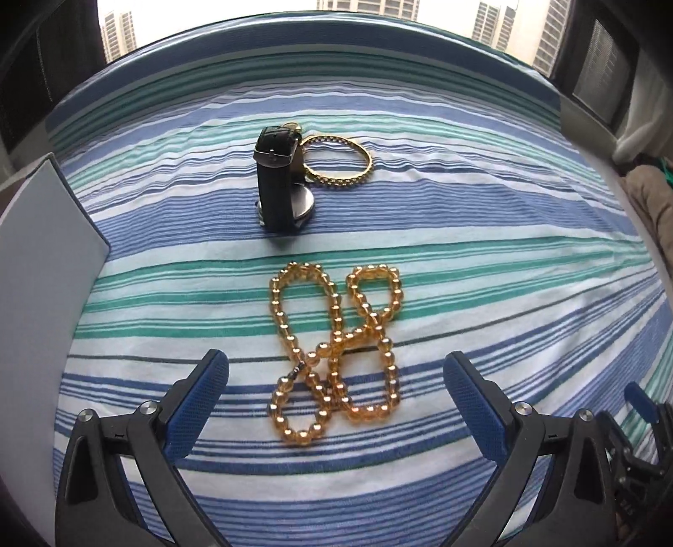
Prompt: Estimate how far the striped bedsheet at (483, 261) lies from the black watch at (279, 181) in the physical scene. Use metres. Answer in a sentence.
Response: The Euclidean distance from the black watch at (279, 181) to the striped bedsheet at (483, 261) measures 0.138 m.

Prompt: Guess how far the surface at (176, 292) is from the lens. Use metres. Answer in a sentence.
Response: From the lens, the surface at (176, 292) is about 0.130 m away.

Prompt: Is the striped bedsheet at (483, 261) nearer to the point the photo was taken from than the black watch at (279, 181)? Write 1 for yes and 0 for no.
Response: 0

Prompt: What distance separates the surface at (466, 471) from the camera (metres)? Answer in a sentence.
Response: The surface at (466, 471) appears at a camera distance of 0.091 m.

